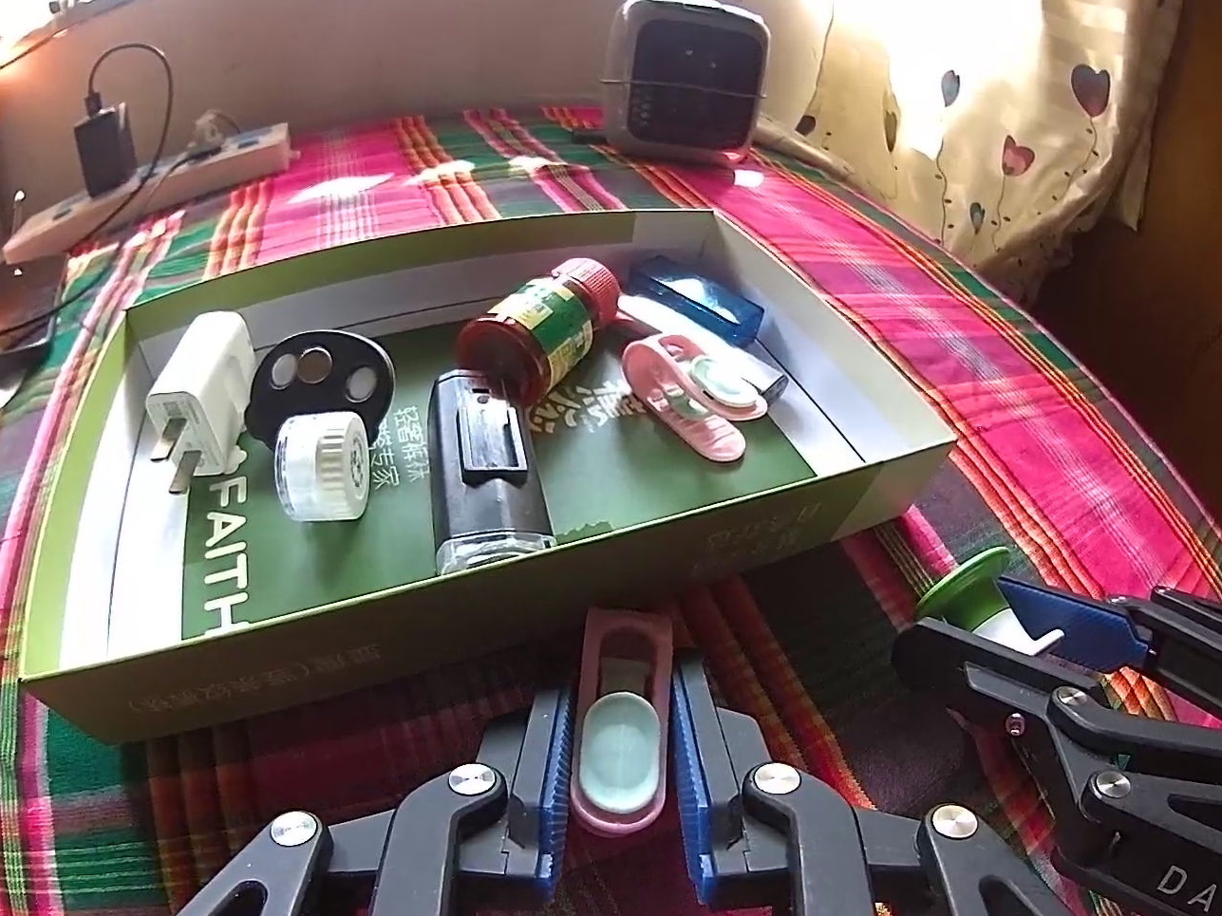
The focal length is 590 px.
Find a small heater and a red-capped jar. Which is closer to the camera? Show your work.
Small heater: at (689, 85), depth ≈ 33.1 cm
Red-capped jar: at (542, 327), depth ≈ 16.1 cm
Comparison: 16.1 < 33.1
Answer: red-capped jar
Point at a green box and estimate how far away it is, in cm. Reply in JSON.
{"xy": [390, 650], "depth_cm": 10.8}
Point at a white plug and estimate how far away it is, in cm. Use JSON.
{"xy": [200, 389], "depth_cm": 12.7}
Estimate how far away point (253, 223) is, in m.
0.254
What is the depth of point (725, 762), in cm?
8.4
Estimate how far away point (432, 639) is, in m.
0.111
